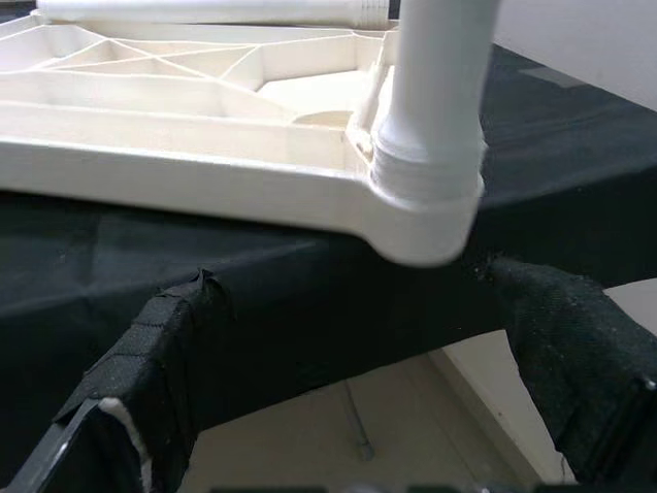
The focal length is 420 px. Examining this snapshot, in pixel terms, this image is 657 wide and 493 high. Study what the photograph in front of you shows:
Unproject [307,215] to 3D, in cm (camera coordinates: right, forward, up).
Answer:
(-1.1, 21.8, 1.6)

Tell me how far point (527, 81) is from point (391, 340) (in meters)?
0.322

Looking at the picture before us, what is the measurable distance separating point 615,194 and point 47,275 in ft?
1.122

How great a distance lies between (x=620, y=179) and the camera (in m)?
0.282

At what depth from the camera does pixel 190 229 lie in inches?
9.13

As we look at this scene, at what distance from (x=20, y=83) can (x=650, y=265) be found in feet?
1.528

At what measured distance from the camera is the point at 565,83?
1.366 ft

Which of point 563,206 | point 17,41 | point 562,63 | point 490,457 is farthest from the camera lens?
point 490,457

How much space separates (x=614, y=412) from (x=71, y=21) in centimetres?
56.6

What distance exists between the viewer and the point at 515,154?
30.7cm

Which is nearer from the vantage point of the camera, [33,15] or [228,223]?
[228,223]

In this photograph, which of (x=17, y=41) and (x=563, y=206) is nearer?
(x=563, y=206)

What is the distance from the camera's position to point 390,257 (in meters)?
0.221

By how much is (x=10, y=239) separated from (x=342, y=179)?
0.186m

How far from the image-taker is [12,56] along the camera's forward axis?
35.9cm

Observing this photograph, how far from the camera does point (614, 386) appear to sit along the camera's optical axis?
0.064 m

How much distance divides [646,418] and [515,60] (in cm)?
49.9

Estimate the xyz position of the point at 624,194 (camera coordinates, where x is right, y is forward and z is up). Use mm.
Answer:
(198, 274, 35)

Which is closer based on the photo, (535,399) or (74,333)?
(535,399)

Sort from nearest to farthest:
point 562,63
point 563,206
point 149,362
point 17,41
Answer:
point 149,362 → point 563,206 → point 17,41 → point 562,63

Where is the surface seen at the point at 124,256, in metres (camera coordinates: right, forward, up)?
(-0.108, 0.219, -0.005)

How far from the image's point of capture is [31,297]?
200 mm

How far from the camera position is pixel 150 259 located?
21.7cm
